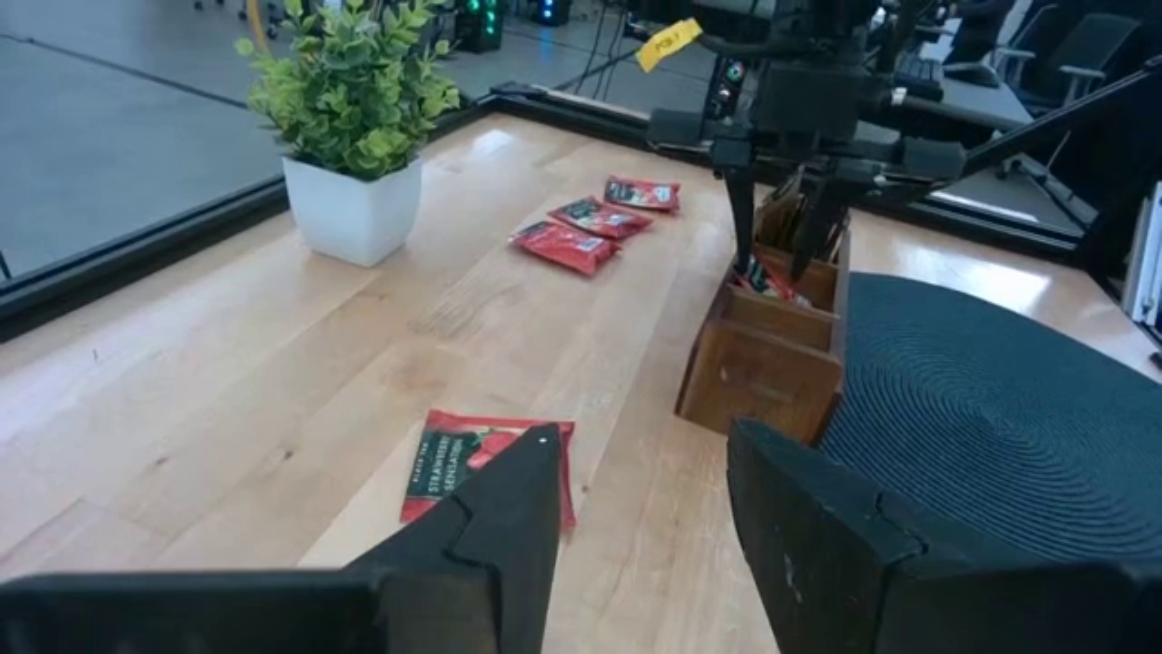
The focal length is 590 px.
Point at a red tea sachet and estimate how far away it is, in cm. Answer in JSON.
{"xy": [640, 193], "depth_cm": 60.2}
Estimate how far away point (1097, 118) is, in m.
0.609
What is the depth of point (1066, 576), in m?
0.039
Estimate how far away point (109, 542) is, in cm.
22.9
